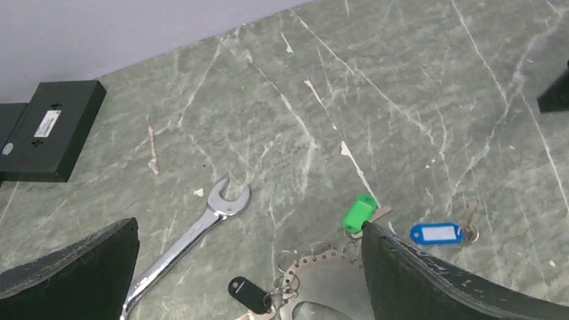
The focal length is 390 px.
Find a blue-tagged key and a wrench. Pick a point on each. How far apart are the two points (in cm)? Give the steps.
Blue-tagged key: pixel (430, 233), depth ≈ 38.0 cm
Wrench: pixel (221, 208), depth ≈ 43.1 cm
Gap in the image plane ≈ 21.2 cm
Depth gap = 43.1 − 38.0 = 5.1 cm
Straight-line distance = √(gap in the image plane² + depth gap²) = √(21.2² + 5.1²) = 21.8 cm
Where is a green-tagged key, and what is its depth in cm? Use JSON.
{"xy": [361, 211], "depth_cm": 40.6}
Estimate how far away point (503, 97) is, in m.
0.453
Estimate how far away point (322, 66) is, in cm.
52.8
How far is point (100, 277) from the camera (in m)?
0.115
